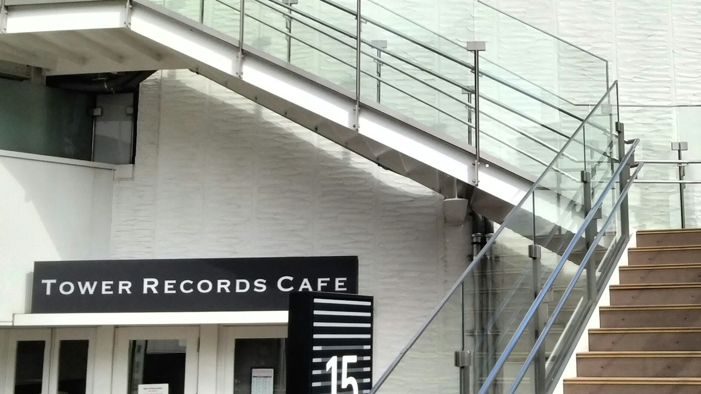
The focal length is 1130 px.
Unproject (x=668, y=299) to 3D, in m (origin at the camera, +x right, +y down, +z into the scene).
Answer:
(2.15, 0.70, 7.56)

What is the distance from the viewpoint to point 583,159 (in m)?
8.12

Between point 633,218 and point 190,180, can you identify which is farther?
point 190,180

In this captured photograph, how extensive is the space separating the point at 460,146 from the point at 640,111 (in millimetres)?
1791

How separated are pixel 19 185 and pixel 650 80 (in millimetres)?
5685

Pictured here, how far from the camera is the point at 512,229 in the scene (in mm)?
6962

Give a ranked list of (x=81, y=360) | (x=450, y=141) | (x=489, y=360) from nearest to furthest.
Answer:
1. (x=489, y=360)
2. (x=450, y=141)
3. (x=81, y=360)

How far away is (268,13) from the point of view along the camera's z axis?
911 cm

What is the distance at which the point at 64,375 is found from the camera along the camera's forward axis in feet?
34.2

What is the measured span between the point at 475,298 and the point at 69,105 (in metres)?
5.56

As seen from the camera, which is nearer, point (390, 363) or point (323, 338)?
point (323, 338)

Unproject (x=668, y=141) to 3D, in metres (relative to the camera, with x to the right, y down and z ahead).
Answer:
(2.68, -0.46, 9.35)

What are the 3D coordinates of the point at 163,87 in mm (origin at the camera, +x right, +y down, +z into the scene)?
(-1736, -1027, 10744)

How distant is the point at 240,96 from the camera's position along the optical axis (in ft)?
34.6

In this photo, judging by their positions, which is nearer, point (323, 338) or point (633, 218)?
point (323, 338)

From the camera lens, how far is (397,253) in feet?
32.7

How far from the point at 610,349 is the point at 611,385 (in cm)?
49

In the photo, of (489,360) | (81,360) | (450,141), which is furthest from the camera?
(81,360)

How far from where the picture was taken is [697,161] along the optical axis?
30.5ft

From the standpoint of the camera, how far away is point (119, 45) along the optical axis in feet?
30.9

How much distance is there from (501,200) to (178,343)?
127 inches

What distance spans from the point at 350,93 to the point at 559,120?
5.54ft

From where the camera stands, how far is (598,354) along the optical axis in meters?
7.15
